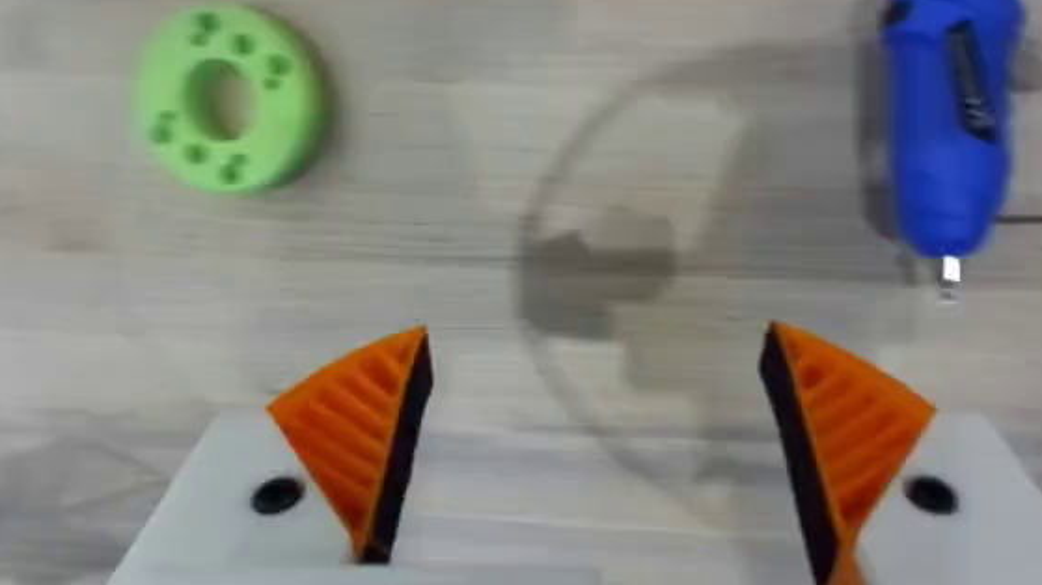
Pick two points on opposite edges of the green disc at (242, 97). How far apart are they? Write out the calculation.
Actual size ≈ 9.0 cm
Edges: (138, 97), (323, 97)
Apparent size = 323 - 138 = 185 px
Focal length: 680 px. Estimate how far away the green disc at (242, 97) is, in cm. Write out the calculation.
Distance from the camera = focal length × actual size / apparent size = 680 × 9.0 / 185 = 33.1 cm
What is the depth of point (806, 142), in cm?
32.5
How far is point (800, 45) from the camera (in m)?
0.316
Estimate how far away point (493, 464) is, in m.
0.380
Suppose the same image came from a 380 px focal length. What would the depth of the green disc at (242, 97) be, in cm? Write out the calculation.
Distance from the camera = focal length × actual size / apparent size = 380 × 9.0 / 185 = 18.5 cm
